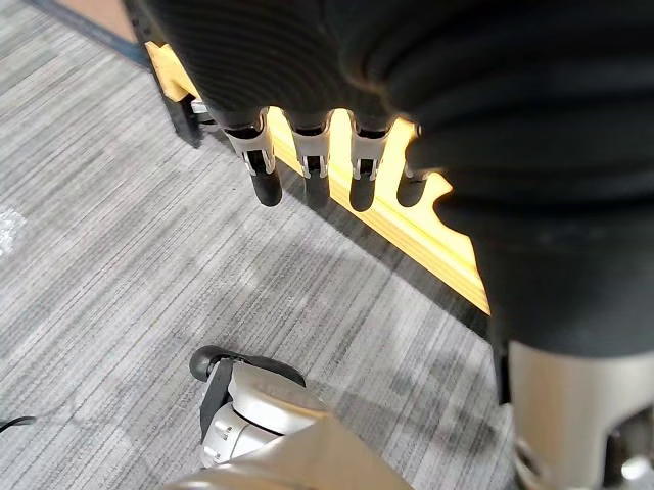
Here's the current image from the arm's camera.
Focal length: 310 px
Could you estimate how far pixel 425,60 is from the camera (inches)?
2.0 in
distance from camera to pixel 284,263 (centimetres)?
58.0 cm
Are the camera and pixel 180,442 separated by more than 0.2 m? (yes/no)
Yes
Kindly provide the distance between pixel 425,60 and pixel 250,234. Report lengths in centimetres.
56.5 cm
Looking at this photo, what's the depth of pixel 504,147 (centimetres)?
4.9 cm
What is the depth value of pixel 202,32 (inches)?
2.6 in
